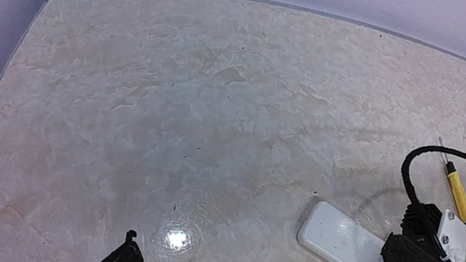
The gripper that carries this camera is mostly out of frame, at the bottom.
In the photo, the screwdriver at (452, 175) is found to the right of the gripper.
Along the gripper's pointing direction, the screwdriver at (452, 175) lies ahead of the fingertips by 236 mm.
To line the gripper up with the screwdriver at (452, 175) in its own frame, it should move 308 mm right and 166 mm down.
